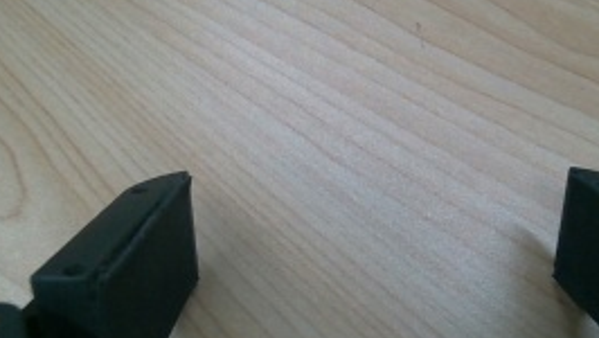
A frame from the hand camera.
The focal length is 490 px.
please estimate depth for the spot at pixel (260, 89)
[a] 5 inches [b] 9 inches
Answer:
a
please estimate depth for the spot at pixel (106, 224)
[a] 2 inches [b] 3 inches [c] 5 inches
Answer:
b
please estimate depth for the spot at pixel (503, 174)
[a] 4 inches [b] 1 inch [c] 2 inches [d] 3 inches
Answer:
a
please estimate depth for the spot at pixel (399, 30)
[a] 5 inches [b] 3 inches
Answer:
a
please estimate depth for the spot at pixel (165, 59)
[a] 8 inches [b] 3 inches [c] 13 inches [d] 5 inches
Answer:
d
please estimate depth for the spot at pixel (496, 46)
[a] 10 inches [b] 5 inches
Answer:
b
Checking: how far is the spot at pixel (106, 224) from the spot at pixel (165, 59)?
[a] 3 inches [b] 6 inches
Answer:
a
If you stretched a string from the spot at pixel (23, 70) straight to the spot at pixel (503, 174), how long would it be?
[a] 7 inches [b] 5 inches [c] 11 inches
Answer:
b
